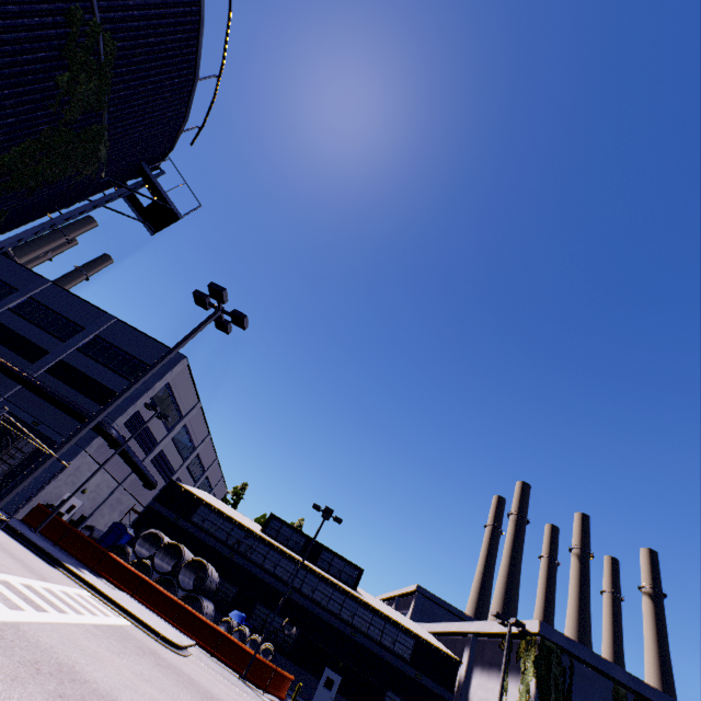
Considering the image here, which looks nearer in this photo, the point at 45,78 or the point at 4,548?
the point at 45,78

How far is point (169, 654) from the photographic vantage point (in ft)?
51.0

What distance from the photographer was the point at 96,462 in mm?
27125

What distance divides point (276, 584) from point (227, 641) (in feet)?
32.3

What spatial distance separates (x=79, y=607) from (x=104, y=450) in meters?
16.5

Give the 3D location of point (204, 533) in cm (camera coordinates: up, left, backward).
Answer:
(-1648, 1313, -3148)

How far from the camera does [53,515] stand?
22625 mm

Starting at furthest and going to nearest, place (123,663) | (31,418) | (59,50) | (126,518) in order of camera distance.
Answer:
(126,518) → (31,418) → (123,663) → (59,50)

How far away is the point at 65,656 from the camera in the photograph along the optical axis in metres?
8.79

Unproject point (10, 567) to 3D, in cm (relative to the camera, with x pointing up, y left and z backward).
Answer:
(-790, 1236, -1274)

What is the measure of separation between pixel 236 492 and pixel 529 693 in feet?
158

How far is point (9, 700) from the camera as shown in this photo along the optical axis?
233 inches

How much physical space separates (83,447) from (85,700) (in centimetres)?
2225

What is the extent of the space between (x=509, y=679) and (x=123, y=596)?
85.5 feet

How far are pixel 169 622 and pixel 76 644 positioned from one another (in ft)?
44.5

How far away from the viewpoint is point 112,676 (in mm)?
9477

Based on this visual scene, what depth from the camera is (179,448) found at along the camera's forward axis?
3841cm

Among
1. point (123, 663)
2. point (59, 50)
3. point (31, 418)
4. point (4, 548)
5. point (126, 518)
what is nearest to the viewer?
point (59, 50)

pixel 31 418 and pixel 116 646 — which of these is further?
pixel 31 418

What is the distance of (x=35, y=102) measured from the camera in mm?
7203

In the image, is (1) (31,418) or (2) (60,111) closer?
(2) (60,111)

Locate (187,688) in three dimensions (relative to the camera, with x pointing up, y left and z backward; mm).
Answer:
(-12216, 5881, -12672)

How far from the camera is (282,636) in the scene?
92.5 ft
